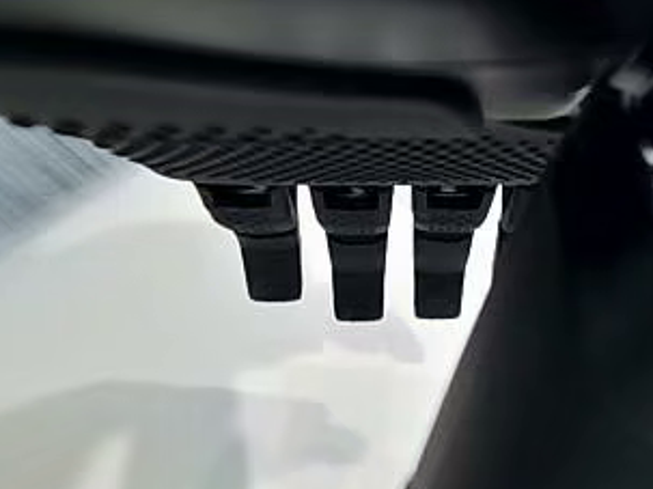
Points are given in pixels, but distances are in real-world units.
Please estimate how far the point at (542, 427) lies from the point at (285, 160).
4.4 centimetres
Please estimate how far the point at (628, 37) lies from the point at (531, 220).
2.0 centimetres
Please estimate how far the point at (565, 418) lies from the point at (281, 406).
15.5 centimetres
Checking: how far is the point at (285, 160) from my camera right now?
8.3 centimetres
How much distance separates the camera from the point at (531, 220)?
6.4 centimetres
